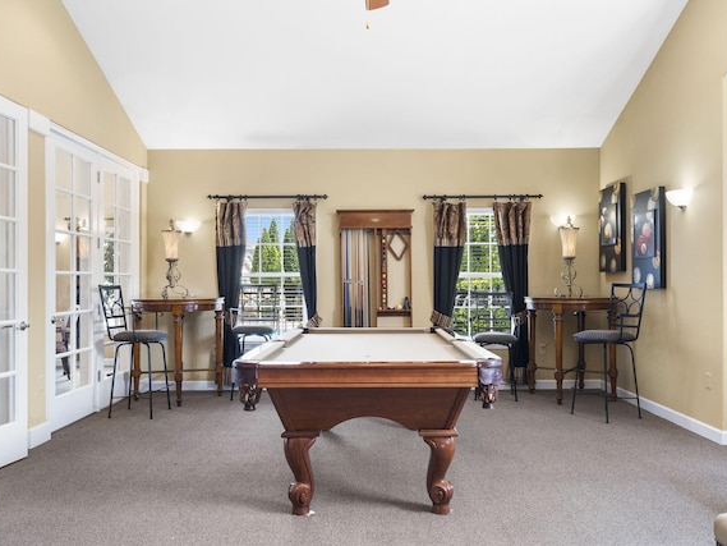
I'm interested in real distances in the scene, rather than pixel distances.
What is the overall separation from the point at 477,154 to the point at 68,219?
4307 mm

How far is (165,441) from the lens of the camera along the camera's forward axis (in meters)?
4.34

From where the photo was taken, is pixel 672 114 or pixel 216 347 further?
pixel 216 347

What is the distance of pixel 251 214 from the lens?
6.51 meters

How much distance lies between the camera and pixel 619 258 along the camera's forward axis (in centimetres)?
575

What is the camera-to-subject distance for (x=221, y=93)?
573cm

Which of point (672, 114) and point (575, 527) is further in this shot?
point (672, 114)

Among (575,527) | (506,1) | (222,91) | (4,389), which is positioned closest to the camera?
(575,527)

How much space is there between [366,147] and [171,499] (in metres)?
4.41

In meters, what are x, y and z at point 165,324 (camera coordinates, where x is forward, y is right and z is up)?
(6.35, -2.24, -0.58)

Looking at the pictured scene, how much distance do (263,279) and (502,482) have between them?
3.94m

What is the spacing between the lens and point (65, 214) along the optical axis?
4.85 meters

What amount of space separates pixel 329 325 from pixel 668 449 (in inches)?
141

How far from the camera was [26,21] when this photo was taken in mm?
4151

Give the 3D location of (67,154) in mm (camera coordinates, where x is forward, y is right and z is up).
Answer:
(4864, -2568, 1030)

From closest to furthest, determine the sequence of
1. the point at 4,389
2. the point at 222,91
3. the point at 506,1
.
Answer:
the point at 4,389
the point at 506,1
the point at 222,91

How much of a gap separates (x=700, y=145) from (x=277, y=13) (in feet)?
12.1

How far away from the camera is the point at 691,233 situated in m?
4.54

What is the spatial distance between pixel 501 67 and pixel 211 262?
3772 mm

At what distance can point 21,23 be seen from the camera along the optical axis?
4.09 m

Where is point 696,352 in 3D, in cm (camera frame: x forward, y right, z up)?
(448, 271, -64)

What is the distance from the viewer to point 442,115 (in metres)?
6.03

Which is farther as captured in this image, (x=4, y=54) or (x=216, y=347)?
(x=216, y=347)
